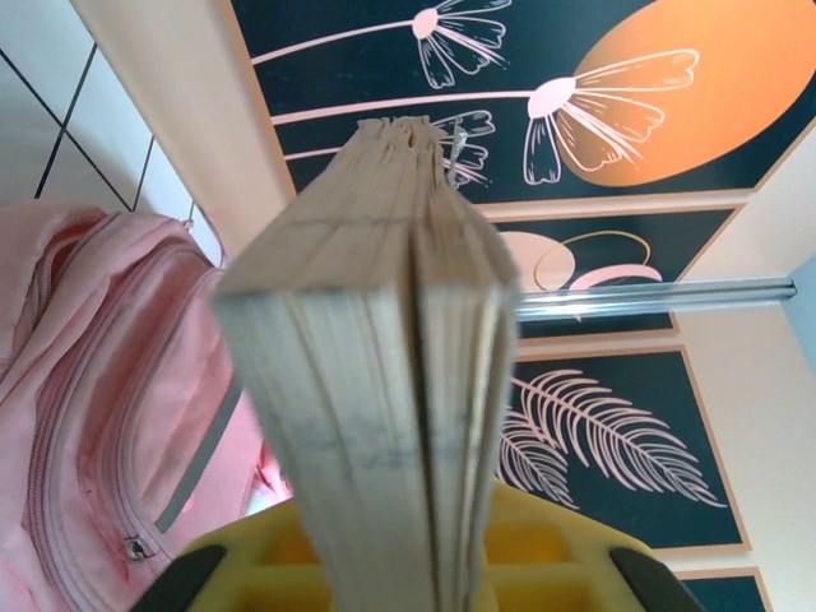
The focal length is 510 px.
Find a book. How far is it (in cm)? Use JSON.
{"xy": [366, 309], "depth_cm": 5.0}
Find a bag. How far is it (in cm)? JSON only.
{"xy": [131, 440], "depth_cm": 26.7}
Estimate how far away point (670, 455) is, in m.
0.80
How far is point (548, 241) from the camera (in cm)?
76.6
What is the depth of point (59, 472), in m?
0.24
